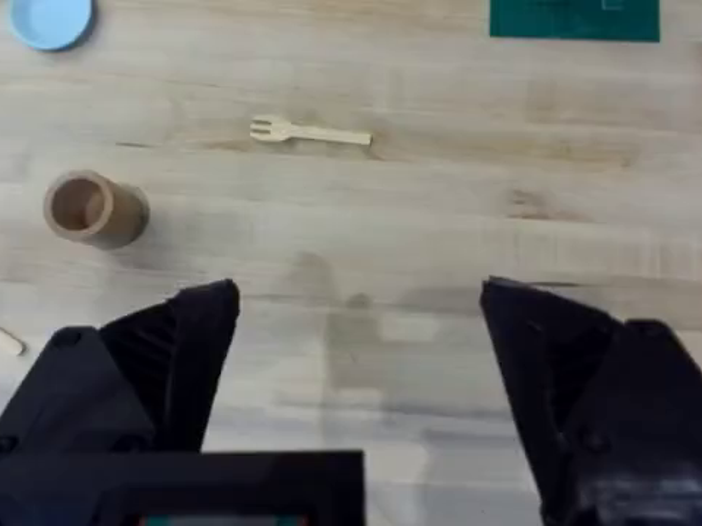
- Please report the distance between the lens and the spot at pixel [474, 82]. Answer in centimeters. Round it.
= 51
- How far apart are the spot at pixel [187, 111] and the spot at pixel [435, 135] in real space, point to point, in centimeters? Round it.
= 23
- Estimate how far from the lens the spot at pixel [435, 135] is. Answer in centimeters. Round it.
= 50
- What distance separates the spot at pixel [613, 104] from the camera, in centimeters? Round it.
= 50
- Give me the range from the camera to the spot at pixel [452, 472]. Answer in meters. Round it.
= 0.47
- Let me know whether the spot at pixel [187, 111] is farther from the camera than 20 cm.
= Yes.
